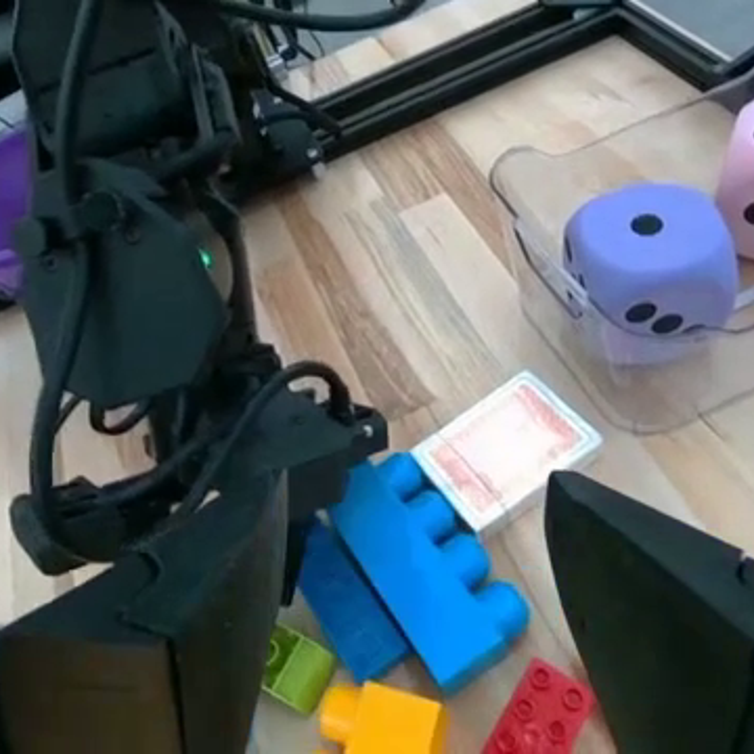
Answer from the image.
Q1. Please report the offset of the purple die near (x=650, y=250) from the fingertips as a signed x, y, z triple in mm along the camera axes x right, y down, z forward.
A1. (149, -88, 257)

